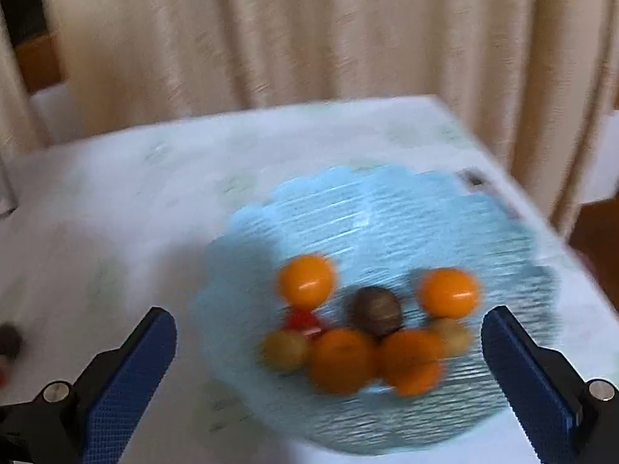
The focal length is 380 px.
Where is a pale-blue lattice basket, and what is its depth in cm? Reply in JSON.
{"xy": [386, 225], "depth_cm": 29.8}
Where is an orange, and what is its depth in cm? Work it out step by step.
Pixel: (341, 359)
Opposite edges: (309, 358), (376, 365)
Size in the image = sqrt((376 - 309)^2 + (365 - 358)^2) = 67 px
True size ≈ 3.7 cm
Distance = focal length * true size / size in the image = 380 * 3.7 / 67 = 21.0 cm
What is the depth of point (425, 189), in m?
0.288
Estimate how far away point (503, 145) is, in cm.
79.3
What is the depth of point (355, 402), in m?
0.197
